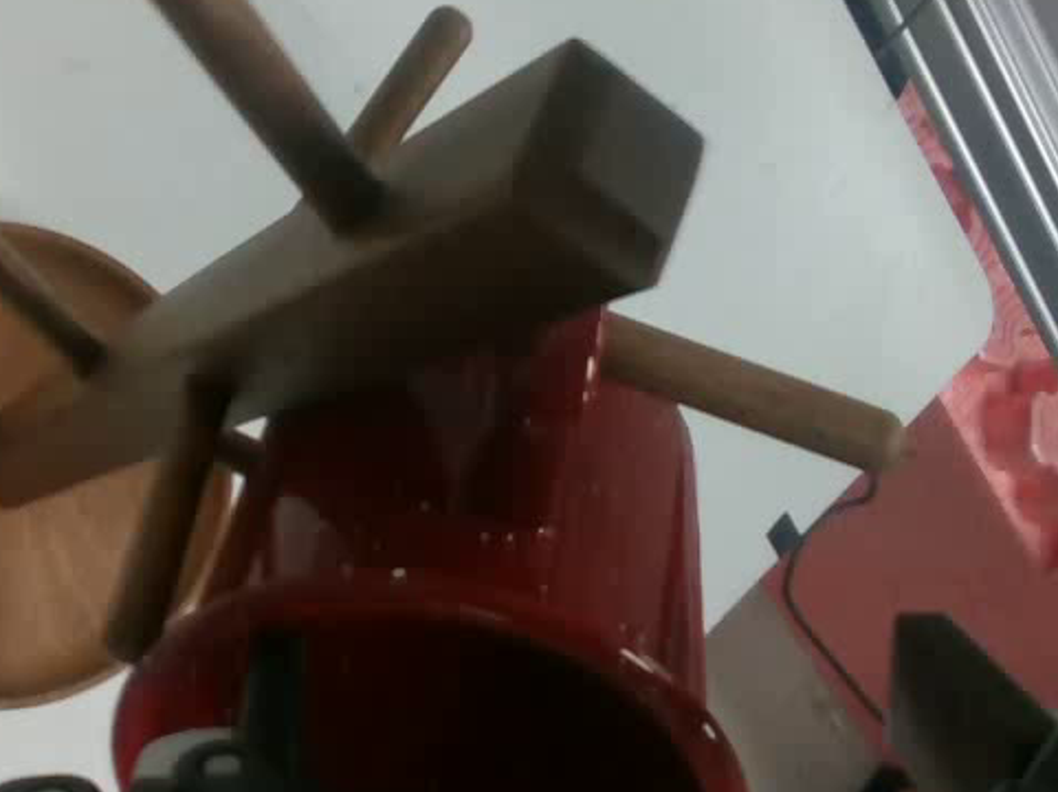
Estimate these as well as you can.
<question>Which sits closer to the camera, the red mug or the wooden mug tree, in this frame? Format: JSON</question>
<answer>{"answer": "wooden mug tree"}</answer>
<question>How long do you think the peg is in inches? Format: JSON</question>
<answer>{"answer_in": 1.7}</answer>
<question>If I'm looking through this camera, how far away is the peg in inches? Format: JSON</question>
<answer>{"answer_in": 7.5}</answer>
<question>need distance the peg located at (755,399) to the red mug located at (542,500)
(Unit: inches) Format: JSON</question>
<answer>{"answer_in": 1.4}</answer>
